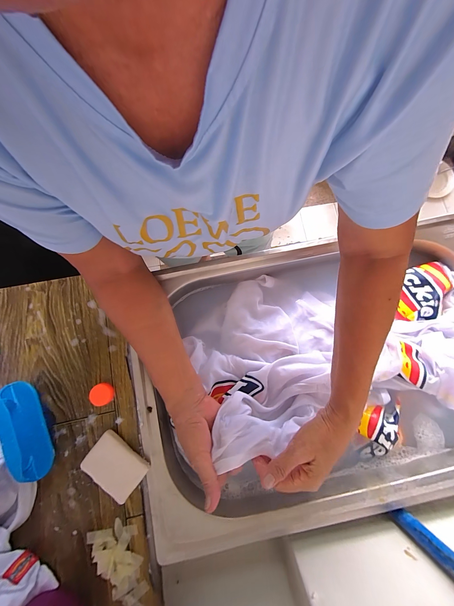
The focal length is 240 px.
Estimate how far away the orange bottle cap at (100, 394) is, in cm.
34.8
